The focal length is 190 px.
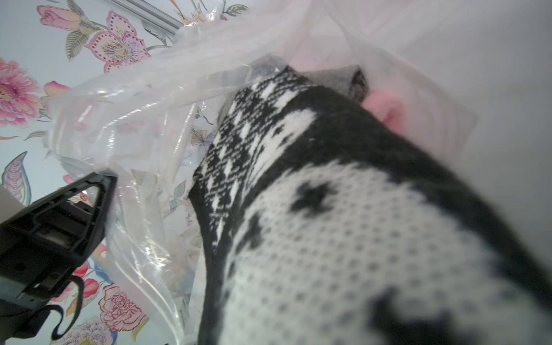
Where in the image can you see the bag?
[134,119]

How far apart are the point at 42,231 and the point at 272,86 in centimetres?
23.2

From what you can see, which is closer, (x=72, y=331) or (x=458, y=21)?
(x=458, y=21)

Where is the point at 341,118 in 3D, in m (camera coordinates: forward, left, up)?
(0.079, -0.029, 0.018)

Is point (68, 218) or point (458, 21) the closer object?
point (458, 21)

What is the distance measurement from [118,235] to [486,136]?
326 mm

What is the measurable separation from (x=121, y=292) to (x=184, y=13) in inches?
28.91

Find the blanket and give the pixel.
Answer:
[329,208]

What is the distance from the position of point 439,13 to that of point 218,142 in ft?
0.75

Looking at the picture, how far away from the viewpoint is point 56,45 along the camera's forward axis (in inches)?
17.64

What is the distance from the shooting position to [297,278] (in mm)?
49

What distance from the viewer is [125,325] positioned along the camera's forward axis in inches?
21.37

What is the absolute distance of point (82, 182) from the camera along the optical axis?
7.06 inches

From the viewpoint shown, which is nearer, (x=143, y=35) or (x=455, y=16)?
(x=455, y=16)

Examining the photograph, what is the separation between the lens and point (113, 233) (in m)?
0.20

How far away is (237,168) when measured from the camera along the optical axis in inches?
5.80

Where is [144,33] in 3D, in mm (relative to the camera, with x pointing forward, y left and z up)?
(537, 349, 342)

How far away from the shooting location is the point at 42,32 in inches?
17.12

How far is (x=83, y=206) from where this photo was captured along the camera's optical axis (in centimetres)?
20.1
